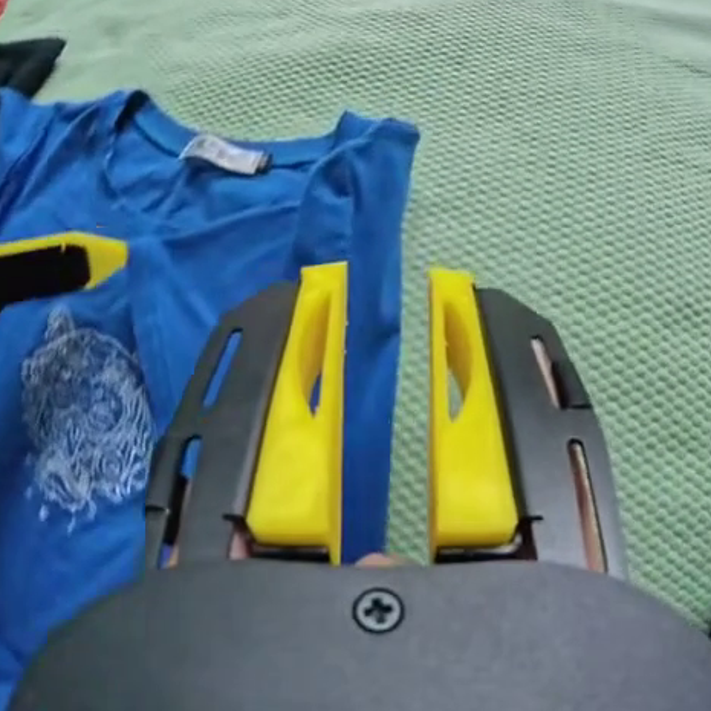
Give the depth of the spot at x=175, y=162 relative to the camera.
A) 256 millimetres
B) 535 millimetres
A

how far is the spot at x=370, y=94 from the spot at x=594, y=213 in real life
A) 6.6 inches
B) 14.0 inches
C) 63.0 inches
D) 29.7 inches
A

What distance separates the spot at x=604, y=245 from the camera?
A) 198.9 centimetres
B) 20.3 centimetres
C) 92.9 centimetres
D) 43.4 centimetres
B

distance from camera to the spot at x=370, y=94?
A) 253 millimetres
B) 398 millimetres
A

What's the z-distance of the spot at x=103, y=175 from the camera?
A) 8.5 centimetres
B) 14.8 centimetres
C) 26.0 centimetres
C

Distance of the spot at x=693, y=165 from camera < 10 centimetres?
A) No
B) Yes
A

